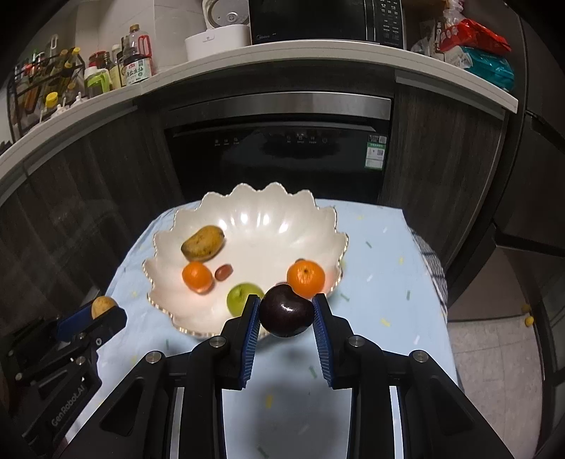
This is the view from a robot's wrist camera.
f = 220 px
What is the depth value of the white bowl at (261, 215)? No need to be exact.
about 38 cm
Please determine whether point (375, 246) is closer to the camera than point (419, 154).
yes
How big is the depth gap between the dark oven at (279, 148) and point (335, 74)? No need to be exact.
about 15 cm
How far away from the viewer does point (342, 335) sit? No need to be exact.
about 8 cm
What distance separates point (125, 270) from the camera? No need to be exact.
about 32 cm
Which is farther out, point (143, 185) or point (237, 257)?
point (143, 185)
